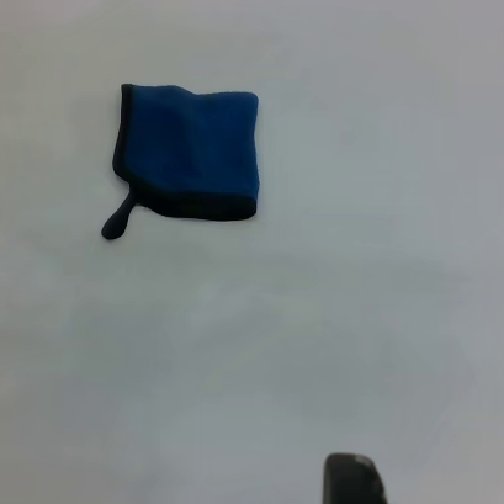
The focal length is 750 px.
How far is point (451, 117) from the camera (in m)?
0.611
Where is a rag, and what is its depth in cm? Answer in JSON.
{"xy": [190, 148], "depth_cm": 58.0}
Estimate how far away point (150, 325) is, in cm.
52.4
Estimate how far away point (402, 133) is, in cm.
60.3
